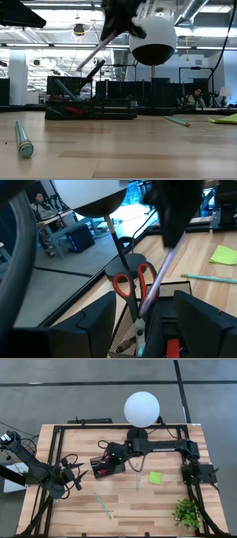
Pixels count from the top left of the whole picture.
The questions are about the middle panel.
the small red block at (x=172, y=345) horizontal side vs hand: Right
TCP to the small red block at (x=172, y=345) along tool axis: 11.9 cm
